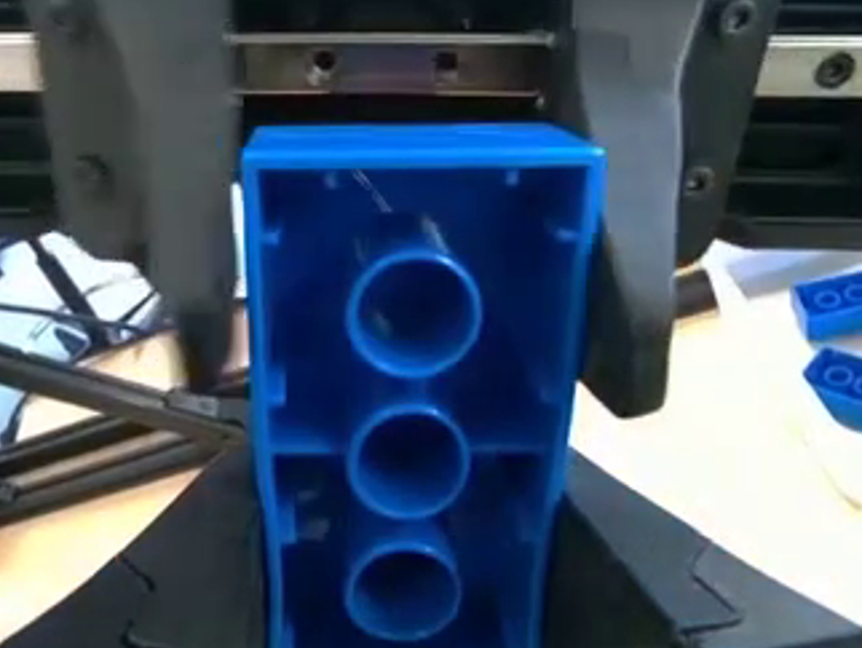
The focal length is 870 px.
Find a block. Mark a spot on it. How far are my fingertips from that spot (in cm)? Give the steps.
Where the fingertips would meet: pixel (387, 479), depth ~ 10.9 cm
Block: pixel (421, 223), depth ~ 8.3 cm
Forward = object depth - fingertip depth = 8.3 - 10.9 = -2.6 cm
Right of the fingertips ~ 0.1 cm
Down from the fingertips ~ -2.9 cm
Straight-line distance = sqrt(forward**2 + right**2 + down**2) = sqrt((-2.6)**2 + 0.1**2 + (-2.9)**2) = 3.9 cm
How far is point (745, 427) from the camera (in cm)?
50.4
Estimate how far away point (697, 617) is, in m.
0.06
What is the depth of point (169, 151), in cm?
12.1
